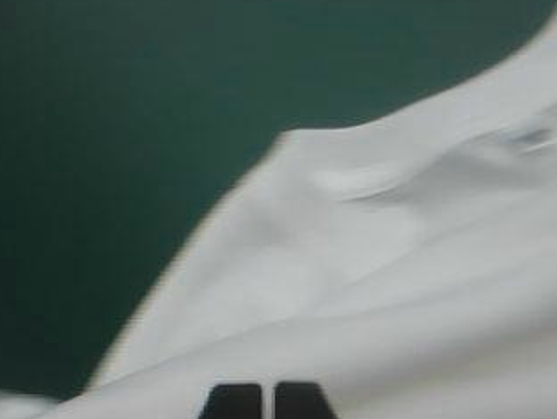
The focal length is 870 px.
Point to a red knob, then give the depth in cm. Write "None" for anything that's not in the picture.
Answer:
None
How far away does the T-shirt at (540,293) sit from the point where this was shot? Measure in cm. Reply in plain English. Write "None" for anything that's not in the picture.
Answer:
30.7cm, roughly.
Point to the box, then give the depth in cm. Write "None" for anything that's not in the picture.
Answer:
None
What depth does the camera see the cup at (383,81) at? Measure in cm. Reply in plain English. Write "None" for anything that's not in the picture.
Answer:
None
